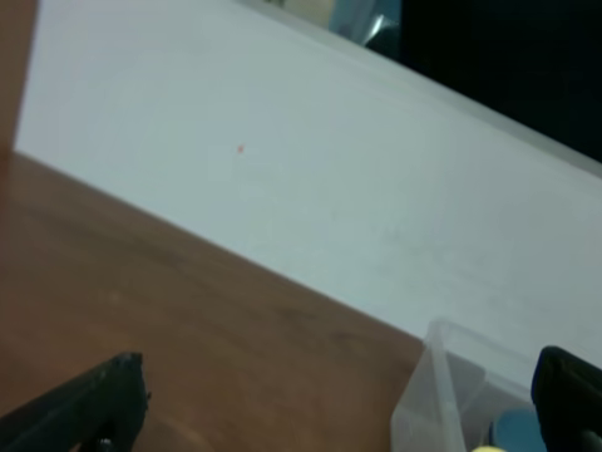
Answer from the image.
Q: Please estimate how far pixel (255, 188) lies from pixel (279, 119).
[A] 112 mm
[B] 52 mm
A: A
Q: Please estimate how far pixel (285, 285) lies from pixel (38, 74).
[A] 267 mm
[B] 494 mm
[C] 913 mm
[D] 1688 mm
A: B
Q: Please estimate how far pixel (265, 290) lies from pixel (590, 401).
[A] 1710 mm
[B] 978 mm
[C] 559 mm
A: C
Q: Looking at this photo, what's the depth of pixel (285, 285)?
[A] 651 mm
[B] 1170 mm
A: A
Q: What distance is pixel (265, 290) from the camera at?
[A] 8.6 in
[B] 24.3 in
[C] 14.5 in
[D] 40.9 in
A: B
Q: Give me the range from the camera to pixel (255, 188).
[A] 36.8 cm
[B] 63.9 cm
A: B
